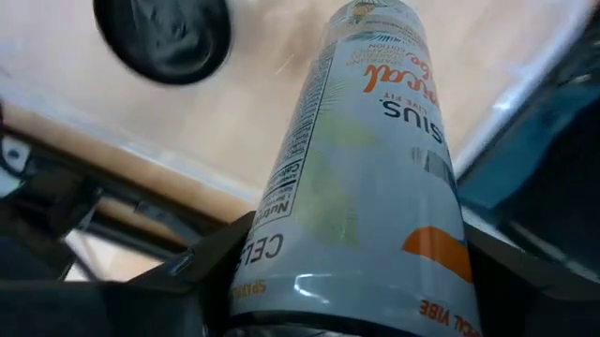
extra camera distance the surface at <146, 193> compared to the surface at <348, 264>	26.3 cm.
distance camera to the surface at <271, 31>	27.6 cm.
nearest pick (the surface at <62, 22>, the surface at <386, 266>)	The surface at <386, 266>.
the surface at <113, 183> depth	30.8 cm.
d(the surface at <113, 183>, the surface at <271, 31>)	21.8 cm.
